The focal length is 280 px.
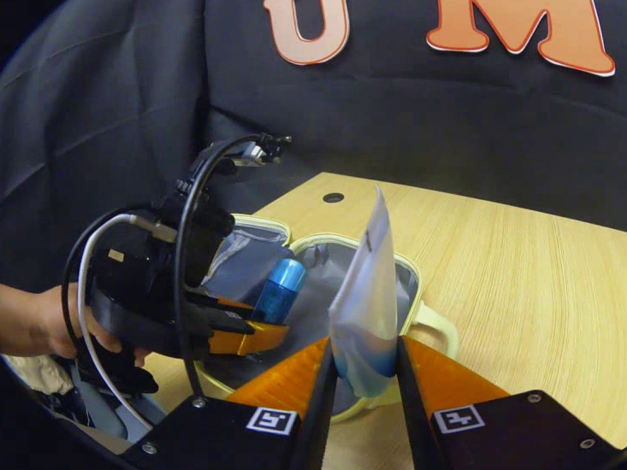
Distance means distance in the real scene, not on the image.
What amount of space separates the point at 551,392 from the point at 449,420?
0.311m

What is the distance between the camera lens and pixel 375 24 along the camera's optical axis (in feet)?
1.299

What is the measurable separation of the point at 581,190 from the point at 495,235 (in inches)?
9.26

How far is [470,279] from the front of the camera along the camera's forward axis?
37.9cm

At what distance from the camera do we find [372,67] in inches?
18.64

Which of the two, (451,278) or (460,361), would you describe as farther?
(451,278)

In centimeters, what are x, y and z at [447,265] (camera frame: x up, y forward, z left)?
(-6.1, 41.8, -22.2)

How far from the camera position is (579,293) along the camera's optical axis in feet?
0.910

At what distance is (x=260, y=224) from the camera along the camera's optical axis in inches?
19.69

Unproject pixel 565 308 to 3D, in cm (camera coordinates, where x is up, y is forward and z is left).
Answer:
(-13.8, 26.9, -37.1)

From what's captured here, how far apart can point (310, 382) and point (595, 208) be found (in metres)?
0.655

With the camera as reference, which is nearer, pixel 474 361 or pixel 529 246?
pixel 474 361

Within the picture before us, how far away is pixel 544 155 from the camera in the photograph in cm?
37.2

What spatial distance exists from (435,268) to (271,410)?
1.336 ft

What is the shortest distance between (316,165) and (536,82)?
0.630 m

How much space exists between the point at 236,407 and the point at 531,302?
42.2cm

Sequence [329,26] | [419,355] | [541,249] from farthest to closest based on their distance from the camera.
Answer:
[329,26] → [541,249] → [419,355]

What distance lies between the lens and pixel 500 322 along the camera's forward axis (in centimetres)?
29.9

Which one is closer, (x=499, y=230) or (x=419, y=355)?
(x=419, y=355)

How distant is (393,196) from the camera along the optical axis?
633mm

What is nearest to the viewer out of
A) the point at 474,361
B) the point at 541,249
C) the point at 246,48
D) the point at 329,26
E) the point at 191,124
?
the point at 474,361

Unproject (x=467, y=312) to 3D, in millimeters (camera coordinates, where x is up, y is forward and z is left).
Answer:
(-130, 332, -213)

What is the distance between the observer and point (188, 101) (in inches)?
28.01
